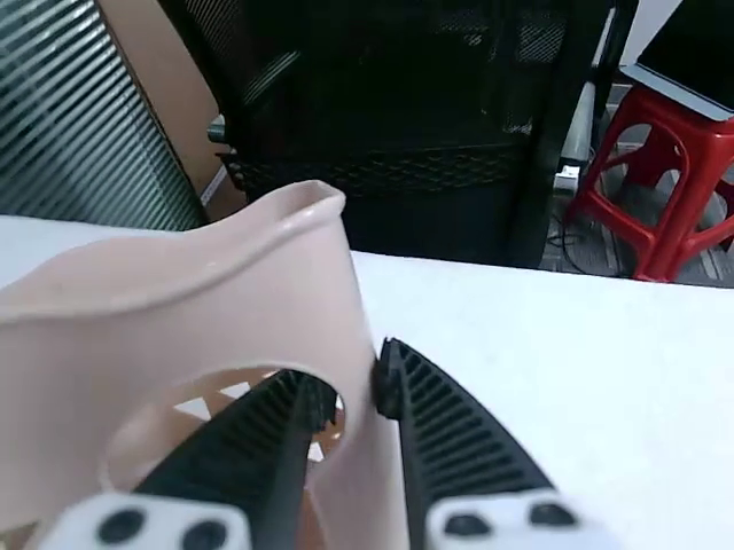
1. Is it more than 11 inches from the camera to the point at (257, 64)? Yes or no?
Yes
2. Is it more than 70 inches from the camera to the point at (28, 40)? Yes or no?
No
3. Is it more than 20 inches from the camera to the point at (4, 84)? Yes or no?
Yes
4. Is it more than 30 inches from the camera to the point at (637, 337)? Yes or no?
No
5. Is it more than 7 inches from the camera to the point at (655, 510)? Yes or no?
Yes
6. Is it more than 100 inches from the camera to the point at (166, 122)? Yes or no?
No
